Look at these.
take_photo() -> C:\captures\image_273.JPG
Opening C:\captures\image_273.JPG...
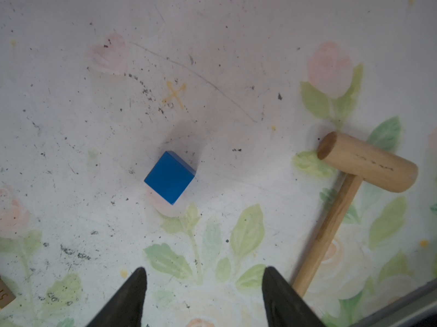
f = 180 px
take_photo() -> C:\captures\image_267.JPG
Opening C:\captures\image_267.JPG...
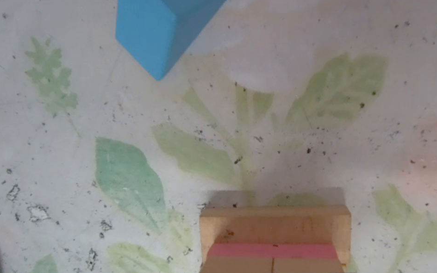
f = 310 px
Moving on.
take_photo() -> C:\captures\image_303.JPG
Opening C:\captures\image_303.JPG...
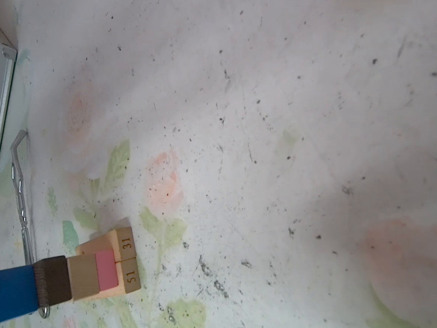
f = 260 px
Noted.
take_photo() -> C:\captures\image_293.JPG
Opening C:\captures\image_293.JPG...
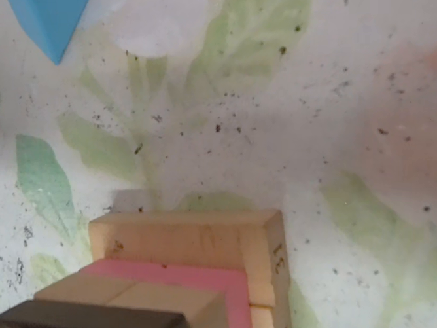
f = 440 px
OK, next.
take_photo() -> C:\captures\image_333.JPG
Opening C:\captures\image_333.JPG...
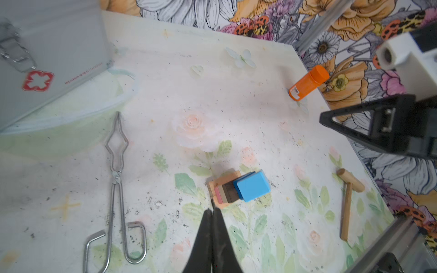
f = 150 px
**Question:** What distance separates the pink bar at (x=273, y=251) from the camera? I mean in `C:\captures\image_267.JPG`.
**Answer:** approximately 0.136 m

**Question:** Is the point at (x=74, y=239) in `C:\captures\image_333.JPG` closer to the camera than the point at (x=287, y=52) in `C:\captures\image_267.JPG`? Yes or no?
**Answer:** no

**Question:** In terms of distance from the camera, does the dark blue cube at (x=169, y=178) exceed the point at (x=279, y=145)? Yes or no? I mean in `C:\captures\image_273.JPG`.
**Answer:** no

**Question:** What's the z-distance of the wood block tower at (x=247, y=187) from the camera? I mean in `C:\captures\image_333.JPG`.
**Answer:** approximately 0.218 m

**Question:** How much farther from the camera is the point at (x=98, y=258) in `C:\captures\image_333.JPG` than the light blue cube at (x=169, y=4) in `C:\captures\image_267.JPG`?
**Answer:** 0.073 m

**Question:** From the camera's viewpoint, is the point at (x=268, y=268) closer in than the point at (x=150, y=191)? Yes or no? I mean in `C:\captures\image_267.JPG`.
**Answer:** yes

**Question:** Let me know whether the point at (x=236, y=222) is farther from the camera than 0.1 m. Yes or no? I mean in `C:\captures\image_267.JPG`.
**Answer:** yes

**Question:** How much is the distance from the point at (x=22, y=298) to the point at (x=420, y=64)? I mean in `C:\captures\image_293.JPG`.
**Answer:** approximately 0.202 m

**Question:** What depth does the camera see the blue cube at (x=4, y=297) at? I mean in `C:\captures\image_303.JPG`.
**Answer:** approximately 0.160 m

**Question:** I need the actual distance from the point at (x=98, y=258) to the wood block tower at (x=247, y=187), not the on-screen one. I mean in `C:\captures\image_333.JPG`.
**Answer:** approximately 0.225 m

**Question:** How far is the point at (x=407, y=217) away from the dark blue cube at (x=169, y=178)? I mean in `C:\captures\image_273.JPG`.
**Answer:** approximately 0.232 m

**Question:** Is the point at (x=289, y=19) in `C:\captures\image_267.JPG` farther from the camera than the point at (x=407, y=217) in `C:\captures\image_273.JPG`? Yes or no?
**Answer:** no

